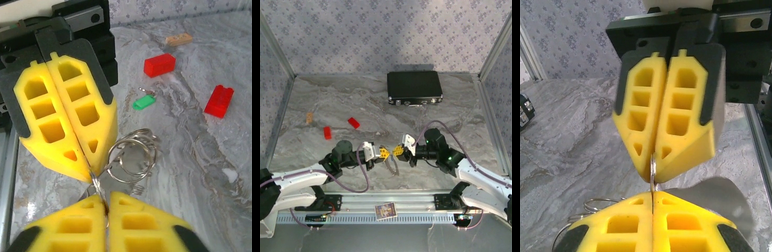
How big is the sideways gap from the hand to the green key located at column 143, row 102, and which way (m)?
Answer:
right: 0.072
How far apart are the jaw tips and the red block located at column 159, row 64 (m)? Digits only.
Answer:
0.380
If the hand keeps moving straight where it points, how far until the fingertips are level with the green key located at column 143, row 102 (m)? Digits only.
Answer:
0.291
